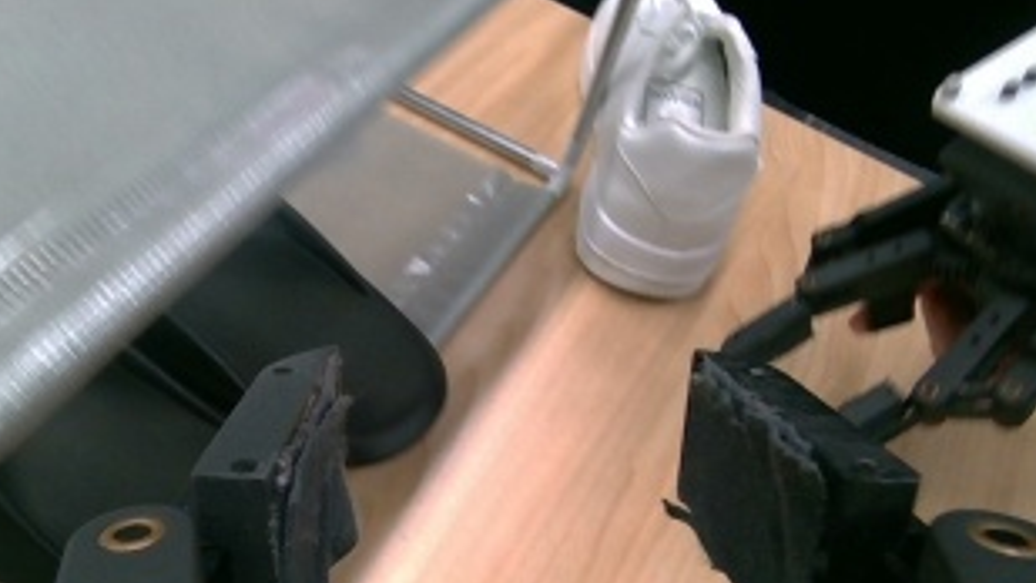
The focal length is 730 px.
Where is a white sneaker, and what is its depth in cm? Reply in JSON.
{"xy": [665, 145], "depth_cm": 34.4}
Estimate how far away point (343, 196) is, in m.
0.426
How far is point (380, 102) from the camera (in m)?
0.179
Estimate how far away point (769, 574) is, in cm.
8.5
